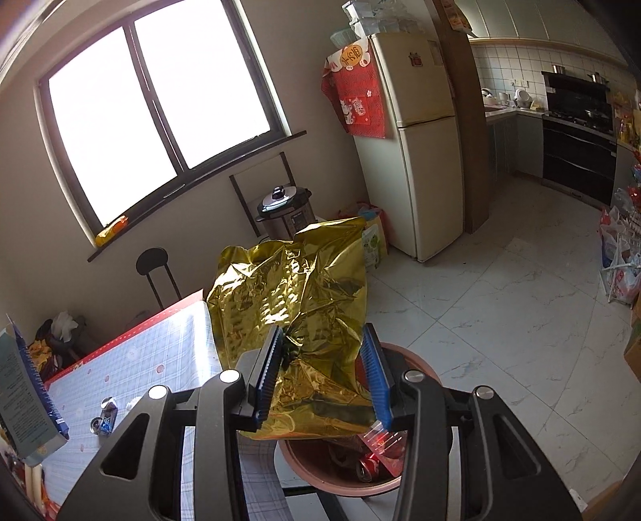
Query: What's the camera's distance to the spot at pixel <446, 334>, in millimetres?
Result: About 1078 millimetres
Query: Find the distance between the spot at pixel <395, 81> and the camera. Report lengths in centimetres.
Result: About 86.7 centimetres
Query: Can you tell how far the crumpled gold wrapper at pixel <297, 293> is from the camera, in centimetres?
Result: About 12.6 centimetres
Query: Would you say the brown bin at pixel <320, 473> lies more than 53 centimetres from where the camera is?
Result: No
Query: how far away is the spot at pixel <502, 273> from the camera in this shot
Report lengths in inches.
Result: About 47.4 inches
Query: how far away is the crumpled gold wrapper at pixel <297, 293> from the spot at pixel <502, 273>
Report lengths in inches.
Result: About 61.5 inches
